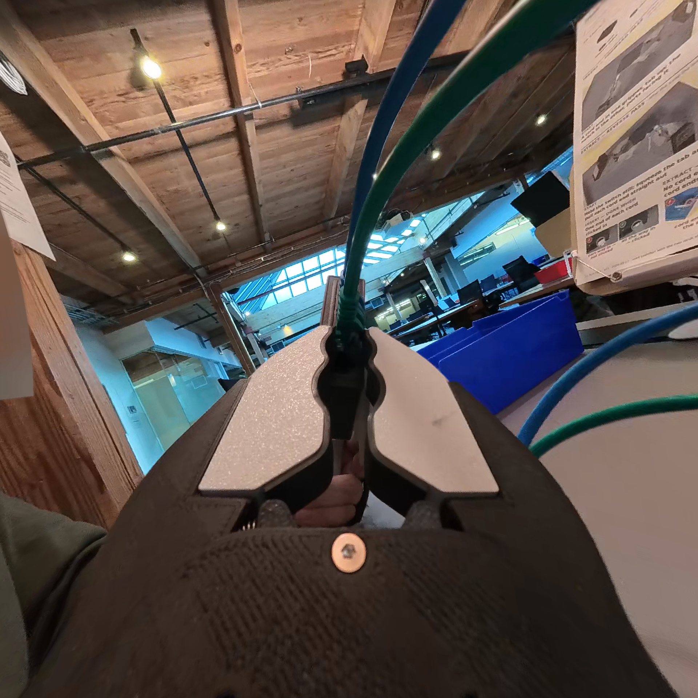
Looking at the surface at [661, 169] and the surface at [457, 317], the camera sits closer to the surface at [661, 169].
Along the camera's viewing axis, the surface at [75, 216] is 317 cm out.
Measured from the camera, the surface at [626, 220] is 36 cm away.
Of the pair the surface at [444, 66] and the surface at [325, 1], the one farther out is the surface at [444, 66].
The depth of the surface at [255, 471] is 7 cm.
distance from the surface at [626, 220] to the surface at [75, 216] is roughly 451 cm
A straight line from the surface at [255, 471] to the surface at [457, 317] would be 400 cm long.
